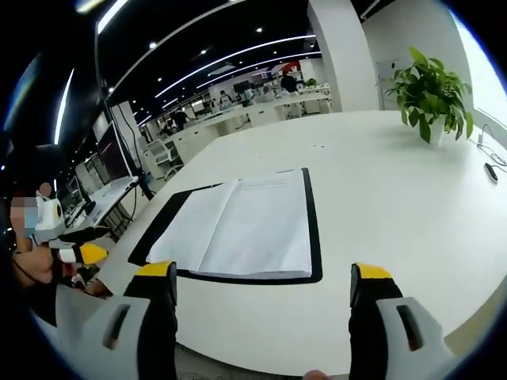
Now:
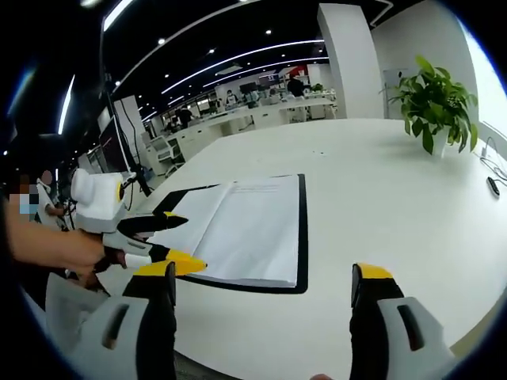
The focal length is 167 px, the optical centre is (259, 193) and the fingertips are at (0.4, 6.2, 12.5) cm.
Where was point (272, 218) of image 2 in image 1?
[281, 212]
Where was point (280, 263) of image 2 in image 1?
[296, 254]
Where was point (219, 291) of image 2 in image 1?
[231, 287]
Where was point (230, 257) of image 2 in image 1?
[244, 253]
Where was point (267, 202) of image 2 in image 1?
[274, 197]
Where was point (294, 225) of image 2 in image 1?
[303, 217]
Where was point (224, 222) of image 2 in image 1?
[234, 219]
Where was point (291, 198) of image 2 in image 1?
[297, 192]
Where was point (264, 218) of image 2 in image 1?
[273, 212]
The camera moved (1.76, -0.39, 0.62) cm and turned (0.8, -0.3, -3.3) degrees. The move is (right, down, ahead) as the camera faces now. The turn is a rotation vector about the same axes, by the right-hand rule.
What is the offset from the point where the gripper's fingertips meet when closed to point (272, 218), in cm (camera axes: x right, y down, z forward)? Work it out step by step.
Match in image 1: (281, 212)
Lens distortion: small
Corrected for the turn = (281, 212) rotated by (-0.8, 0.3, 3.3) degrees = (281, 216)
Shift in x = 281 - 272 = 9 px, too small to triangulate
Depth by eye ≈ 31.5 cm
Right of the camera ≈ 2.3 cm
Down from the camera ≈ 4.8 cm
From the fingertips = (right, down, depth) - fingertips = (2.3, 4.8, 31.5) - (0.4, 6.2, 12.5) = (1.9, -1.4, 19.0) cm
Would the fingertips close on that exact spot? no
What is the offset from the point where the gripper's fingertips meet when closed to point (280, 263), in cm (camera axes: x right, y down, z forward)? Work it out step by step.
Match in image 1: (296, 254)
Lens distortion: too large to triangulate
Depth by eye ≈ 22.3 cm
Right of the camera ≈ 2.9 cm
Down from the camera ≈ 10.0 cm
From the fingertips = (right, down, depth) - fingertips = (2.9, 10.0, 22.3) - (0.4, 6.2, 12.5) = (2.5, 3.8, 9.8) cm
Would the fingertips close on that exact spot? no
